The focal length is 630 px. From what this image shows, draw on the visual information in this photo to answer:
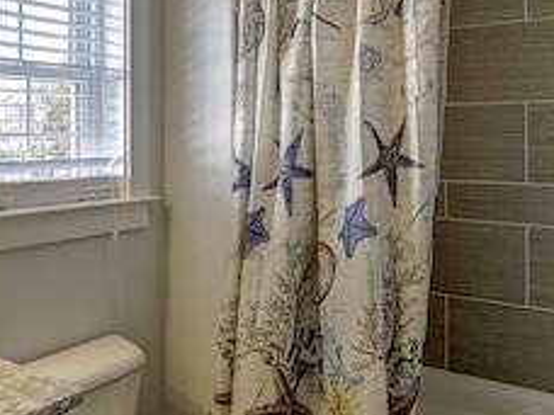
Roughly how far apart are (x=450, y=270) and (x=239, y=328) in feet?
3.29

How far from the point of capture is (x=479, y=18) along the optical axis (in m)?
2.40

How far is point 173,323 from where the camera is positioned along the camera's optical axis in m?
2.22

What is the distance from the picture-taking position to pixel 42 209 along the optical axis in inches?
70.9

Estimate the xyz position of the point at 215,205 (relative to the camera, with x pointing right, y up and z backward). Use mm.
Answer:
(-212, 16, -2110)

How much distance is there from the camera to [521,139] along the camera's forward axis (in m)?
2.35

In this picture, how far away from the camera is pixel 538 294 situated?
2.36m

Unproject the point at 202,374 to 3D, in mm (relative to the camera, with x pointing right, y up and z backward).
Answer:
(-255, -552, -2166)

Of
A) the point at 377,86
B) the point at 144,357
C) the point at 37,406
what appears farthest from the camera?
the point at 144,357

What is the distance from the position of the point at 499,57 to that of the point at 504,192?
20.1 inches

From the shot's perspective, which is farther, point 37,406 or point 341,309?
point 341,309

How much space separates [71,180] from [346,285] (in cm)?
90

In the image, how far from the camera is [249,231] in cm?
194

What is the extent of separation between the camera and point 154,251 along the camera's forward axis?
220 centimetres

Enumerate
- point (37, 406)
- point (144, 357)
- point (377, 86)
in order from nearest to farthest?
1. point (37, 406)
2. point (377, 86)
3. point (144, 357)

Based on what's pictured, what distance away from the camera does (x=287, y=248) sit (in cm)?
185

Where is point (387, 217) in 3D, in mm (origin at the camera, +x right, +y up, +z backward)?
(293, -18, -1729)

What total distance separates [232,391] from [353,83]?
3.29 feet

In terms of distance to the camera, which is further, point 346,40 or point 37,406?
point 346,40

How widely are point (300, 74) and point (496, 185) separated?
1008 mm

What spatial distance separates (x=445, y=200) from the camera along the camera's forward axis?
8.34 ft

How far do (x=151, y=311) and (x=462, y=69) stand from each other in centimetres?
149

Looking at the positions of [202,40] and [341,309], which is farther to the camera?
[202,40]
